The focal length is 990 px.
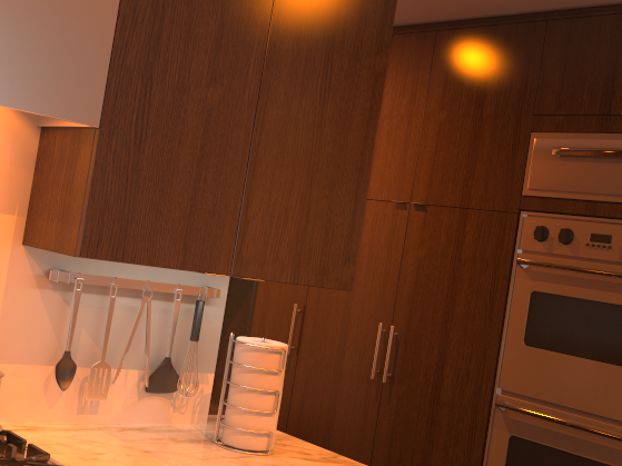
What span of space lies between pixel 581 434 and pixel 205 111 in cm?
203

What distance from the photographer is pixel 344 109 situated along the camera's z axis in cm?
276

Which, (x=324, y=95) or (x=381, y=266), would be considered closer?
(x=324, y=95)

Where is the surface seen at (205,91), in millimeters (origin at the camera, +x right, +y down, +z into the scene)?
(-264, -353, 2451)

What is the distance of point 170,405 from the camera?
2.84 meters

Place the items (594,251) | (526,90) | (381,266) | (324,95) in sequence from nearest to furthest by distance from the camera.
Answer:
(324,95) < (594,251) < (526,90) < (381,266)

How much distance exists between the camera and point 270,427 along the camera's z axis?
265 centimetres

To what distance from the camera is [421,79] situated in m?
4.50

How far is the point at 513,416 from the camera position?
3.90 meters

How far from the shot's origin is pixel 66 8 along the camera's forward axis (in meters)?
2.18

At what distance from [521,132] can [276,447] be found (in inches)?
74.6

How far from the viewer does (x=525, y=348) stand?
3.89 m

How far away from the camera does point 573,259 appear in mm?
3802

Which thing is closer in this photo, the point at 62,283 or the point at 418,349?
the point at 62,283

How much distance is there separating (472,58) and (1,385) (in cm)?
260

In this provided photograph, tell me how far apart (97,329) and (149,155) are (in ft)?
1.87

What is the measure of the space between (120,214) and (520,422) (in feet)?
7.02

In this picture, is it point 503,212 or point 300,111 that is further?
point 503,212

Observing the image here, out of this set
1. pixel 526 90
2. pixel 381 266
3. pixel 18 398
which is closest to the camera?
pixel 18 398

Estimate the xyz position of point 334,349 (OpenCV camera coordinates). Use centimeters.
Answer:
(11, 55, 470)

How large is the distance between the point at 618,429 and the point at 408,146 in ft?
5.19

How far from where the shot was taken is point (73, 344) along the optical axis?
2613 mm

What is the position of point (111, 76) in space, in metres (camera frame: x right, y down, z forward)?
(-0.46, -0.37, 2.28)
